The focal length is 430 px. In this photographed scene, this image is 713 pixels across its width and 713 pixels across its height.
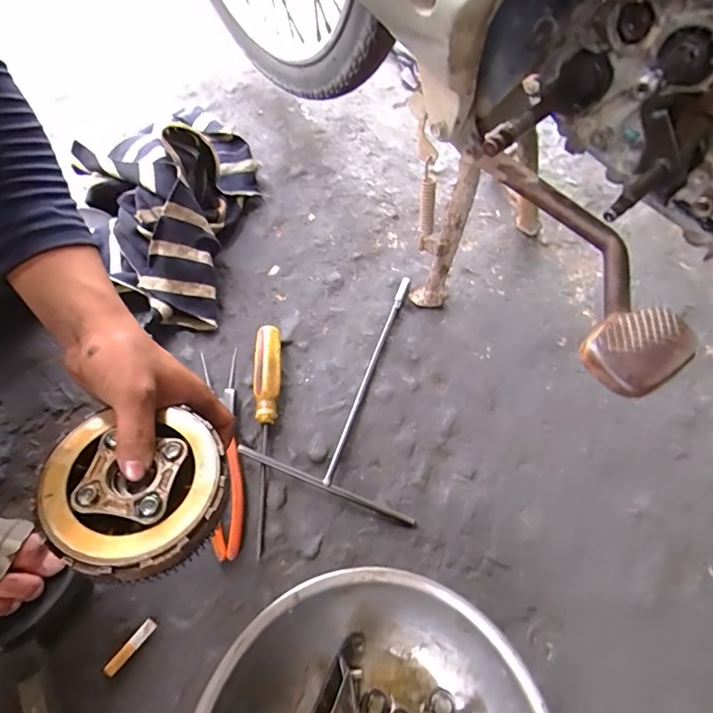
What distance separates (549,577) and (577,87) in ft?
1.442

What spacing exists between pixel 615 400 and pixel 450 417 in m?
0.201

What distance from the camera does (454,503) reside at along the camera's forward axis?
45.6 centimetres

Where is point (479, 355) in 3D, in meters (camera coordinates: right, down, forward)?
(0.154, -0.001, 0.539)

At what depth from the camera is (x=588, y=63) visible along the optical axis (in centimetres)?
32.5

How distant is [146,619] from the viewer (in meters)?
0.396

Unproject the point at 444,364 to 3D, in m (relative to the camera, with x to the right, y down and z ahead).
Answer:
(0.108, 0.010, 0.532)

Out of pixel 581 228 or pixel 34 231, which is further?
pixel 581 228

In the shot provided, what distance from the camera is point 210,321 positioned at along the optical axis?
528 mm

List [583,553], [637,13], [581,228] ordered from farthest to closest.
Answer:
[583,553], [581,228], [637,13]

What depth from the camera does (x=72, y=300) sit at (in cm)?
30.4

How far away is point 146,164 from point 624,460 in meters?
0.646

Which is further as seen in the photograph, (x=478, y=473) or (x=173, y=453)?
(x=478, y=473)

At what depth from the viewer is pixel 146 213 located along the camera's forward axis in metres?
0.505

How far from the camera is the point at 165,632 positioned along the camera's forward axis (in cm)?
39.3

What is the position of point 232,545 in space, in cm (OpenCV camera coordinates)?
(-12.1, 18.6, 42.3)

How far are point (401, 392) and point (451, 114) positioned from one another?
286mm

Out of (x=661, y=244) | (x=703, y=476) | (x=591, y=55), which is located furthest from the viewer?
(x=661, y=244)

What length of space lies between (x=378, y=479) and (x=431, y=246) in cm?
27.4

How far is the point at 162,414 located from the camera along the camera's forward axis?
1.027 ft

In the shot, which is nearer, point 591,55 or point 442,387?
point 591,55

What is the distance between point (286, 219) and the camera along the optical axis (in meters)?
0.622

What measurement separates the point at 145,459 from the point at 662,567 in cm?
49.7
